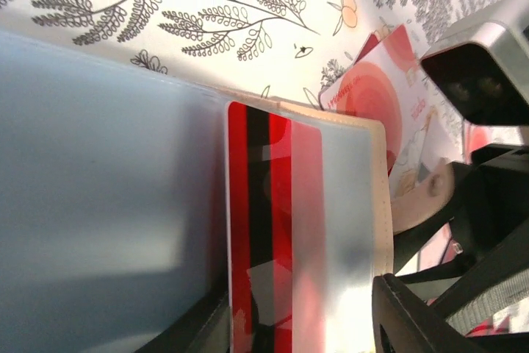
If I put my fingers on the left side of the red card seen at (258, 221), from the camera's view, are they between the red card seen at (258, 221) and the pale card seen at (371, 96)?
No.
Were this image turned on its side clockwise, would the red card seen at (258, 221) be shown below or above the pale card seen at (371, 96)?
Above.
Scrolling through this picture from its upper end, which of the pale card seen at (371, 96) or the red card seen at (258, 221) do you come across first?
The pale card.
